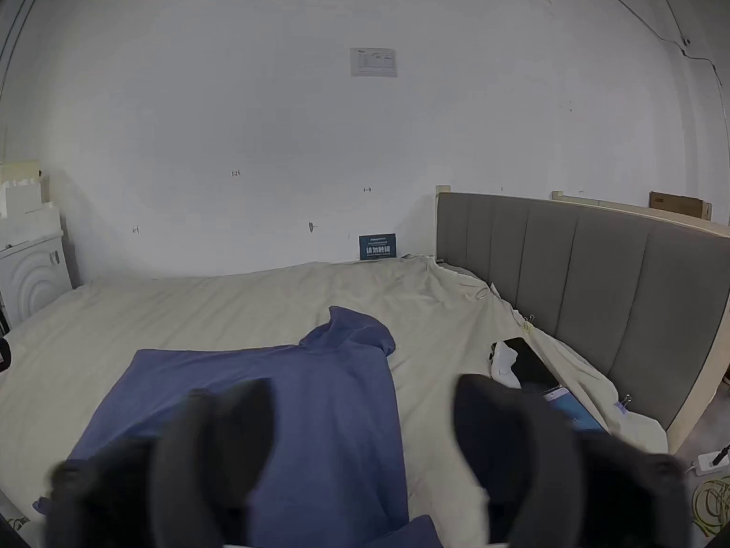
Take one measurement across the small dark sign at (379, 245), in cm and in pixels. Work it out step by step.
Real size ≈ 17.7 cm
Opposite edges: (359, 247), (396, 245)
Size in the image = √((396 − 359)² + (247 − 245)²) = 37 px
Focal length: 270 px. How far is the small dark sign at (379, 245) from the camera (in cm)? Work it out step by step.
Distance = focal length × real size ÷ size in the image = 270 × 17.7 ÷ 37 = 129.2 cm
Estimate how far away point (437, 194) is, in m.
1.196
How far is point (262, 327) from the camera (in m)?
0.656
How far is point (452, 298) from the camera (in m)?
0.747
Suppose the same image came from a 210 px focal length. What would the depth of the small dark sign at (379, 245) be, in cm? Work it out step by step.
Distance = focal length × real size ÷ size in the image = 210 × 17.7 ÷ 37 = 100.5 cm
